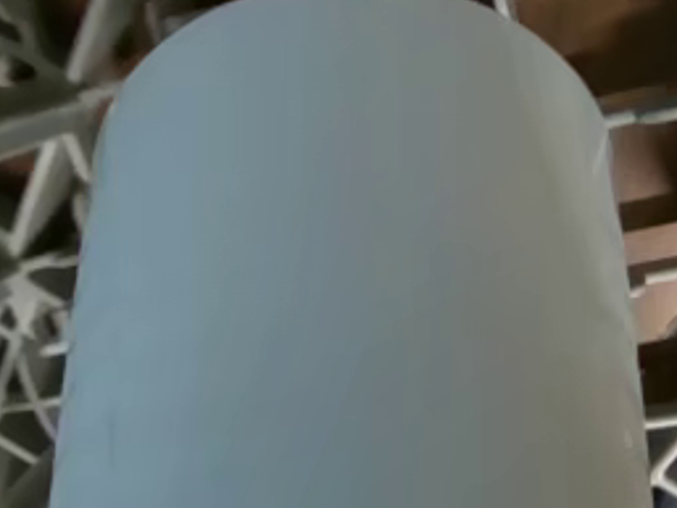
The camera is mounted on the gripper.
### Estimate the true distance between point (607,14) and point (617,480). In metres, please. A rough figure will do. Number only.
0.13

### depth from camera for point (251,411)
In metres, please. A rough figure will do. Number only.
0.08

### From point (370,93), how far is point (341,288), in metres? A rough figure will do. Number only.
0.02

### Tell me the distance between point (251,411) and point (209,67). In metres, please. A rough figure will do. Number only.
0.04

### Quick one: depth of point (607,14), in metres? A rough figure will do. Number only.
0.19

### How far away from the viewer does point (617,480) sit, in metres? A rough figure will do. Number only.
0.09

